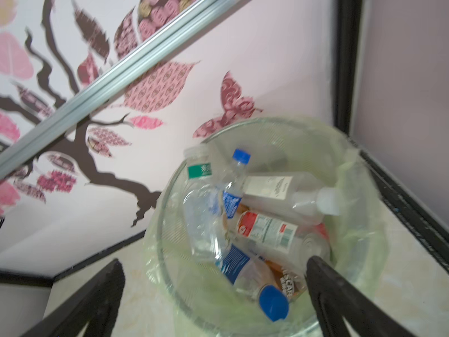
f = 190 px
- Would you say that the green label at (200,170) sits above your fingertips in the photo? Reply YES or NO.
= YES.
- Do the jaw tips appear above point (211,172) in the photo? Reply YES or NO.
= NO.
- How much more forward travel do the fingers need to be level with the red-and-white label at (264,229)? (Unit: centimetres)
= 15.9
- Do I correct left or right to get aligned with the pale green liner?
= right
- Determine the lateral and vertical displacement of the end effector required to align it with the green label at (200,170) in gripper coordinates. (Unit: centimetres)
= left: 1.9 / down: 5.9
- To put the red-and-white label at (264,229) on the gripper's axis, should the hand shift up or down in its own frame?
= down
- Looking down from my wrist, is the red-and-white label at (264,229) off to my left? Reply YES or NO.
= NO.
